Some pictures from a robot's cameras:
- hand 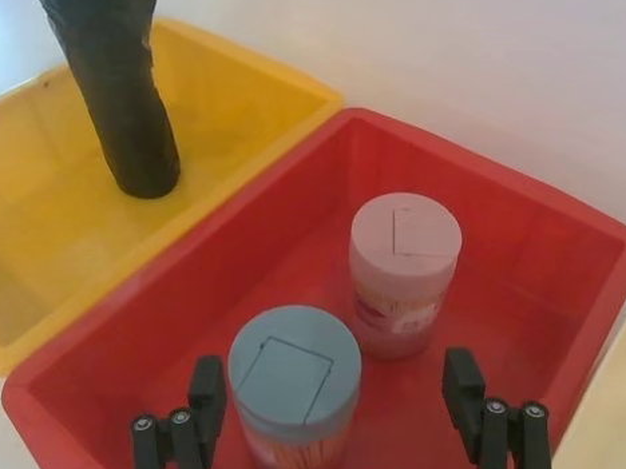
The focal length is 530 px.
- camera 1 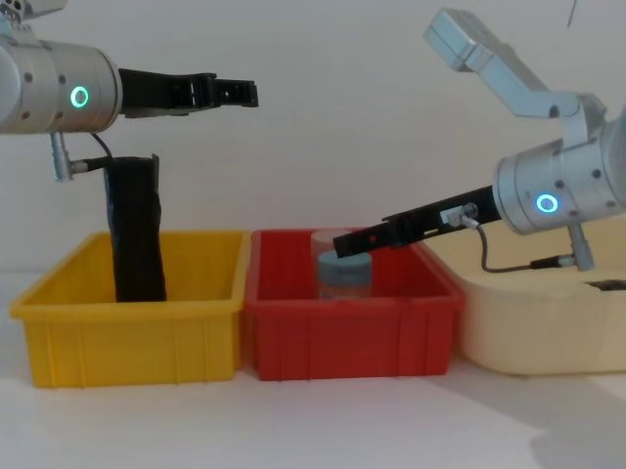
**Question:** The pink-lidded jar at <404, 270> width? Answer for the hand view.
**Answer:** The width across the pink-lidded jar at <404, 270> works out to 4.4 centimeters.

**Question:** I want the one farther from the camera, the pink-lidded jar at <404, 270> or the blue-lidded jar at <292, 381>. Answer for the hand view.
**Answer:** Of the pair the pink-lidded jar at <404, 270> and the blue-lidded jar at <292, 381>, the one farther out is the pink-lidded jar.

